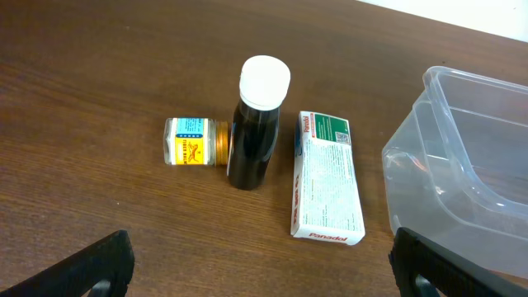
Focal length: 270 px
**Which side is the green label on compared to the container at x=455, y=149 in the image, right or left?**
left

**To get to the container at x=455, y=149, does the white cap at x=265, y=77 need to travel up or down in the frame?**
down

**what side of the small yellow-labelled jar is the gripper on, horizontally speaking, in this image?**
right

**Is the small yellow-labelled jar down or up from the white cap at x=265, y=77, going by the image?**
down

**Considering only the vertical axis of the image, is the green label down or up from the white cap at x=265, y=77?**
down

**In camera depth, does carrying the green label to the white cap at x=265, y=77 take it farther from the lens or closer to the lens?**
closer

**Pretend the robot grabs the container at x=455, y=149 and brings it to the white cap at x=265, y=77. Does the gripper carry it left or right in the frame?**
left

